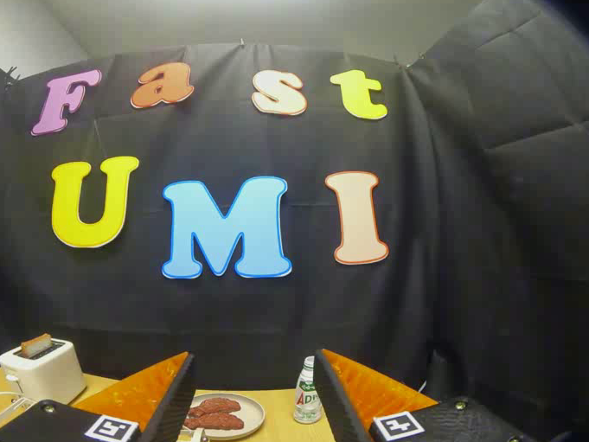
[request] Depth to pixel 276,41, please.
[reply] About 91.9 cm
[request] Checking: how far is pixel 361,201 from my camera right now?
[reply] About 76.4 cm
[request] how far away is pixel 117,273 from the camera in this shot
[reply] About 62.4 cm
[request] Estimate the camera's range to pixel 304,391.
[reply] About 45.1 cm
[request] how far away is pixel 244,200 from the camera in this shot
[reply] About 71.8 cm
